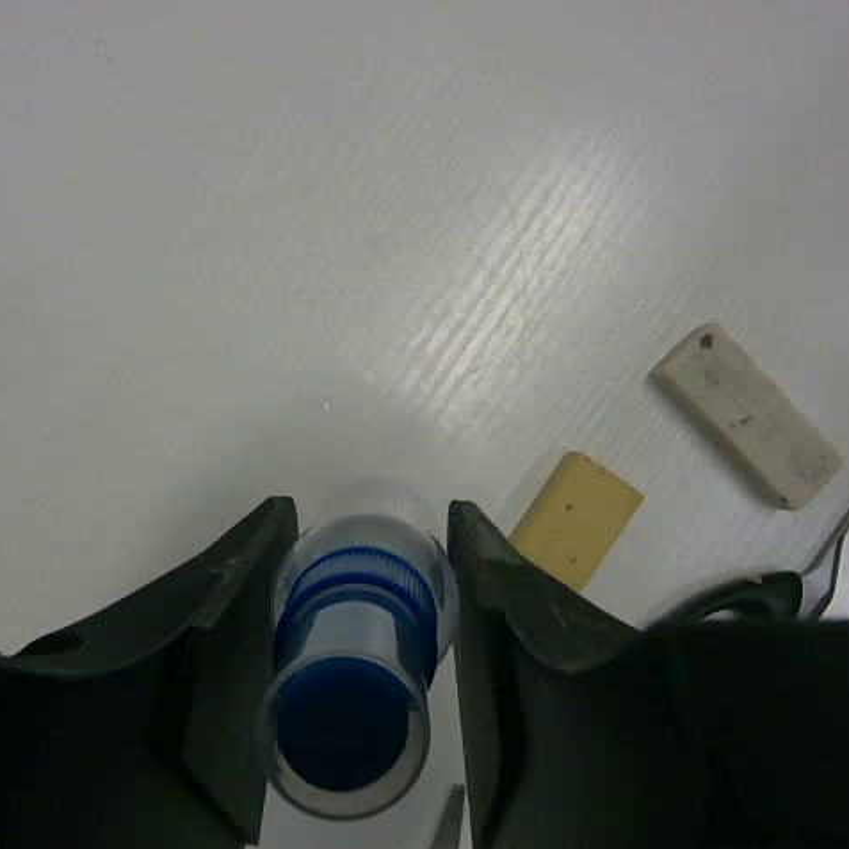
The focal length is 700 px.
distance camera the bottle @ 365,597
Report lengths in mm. Estimated at 105 mm.
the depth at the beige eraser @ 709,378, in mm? 187 mm or so.
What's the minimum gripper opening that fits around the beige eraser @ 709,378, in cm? Something like 2.2 cm.
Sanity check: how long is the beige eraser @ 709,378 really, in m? It comes to about 0.056 m.
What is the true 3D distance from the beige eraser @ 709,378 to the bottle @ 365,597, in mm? ~127 mm
